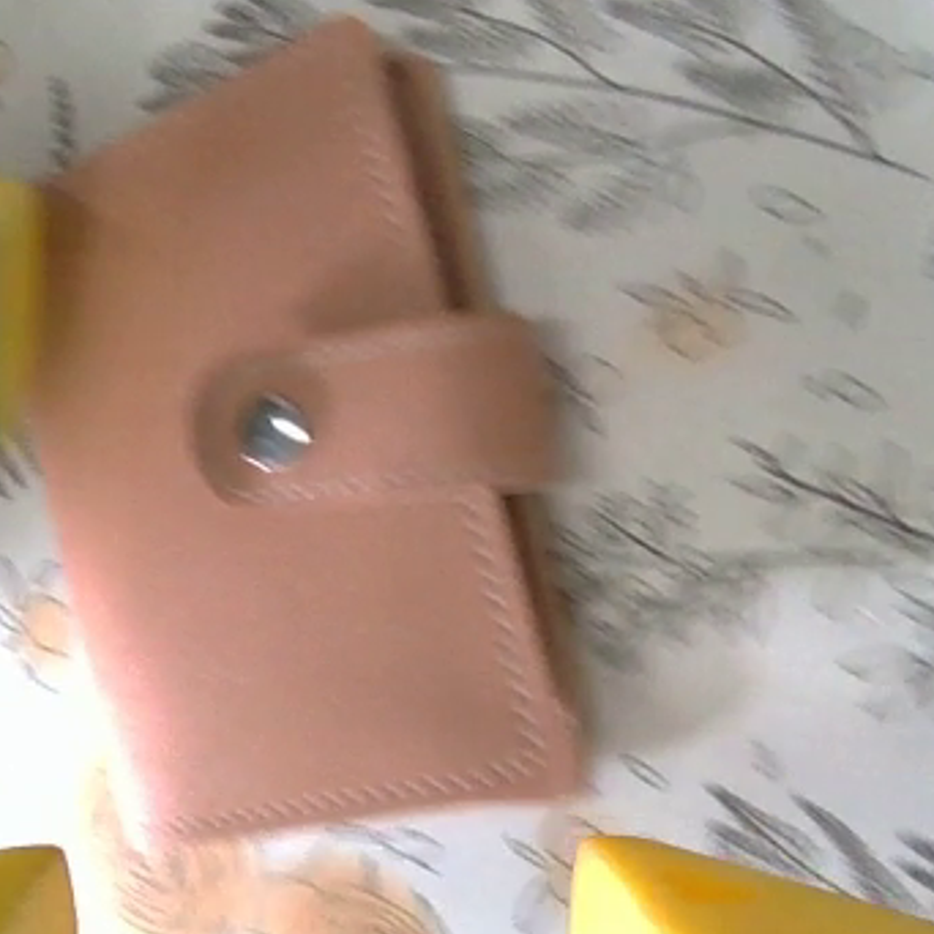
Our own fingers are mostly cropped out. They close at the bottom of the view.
**Question:** lateral offset of the snap located at (263, 430) from the gripper fingers?
**Answer:** Left 0.3 inches.

**Question:** What is the forward (approach-axis) distance from the jaw tips to the card holder located at (304, 626)?
a: 0.5 inches
b: 1.0 inches
c: 4.5 inches
d: 2.2 inches
**Answer:** d

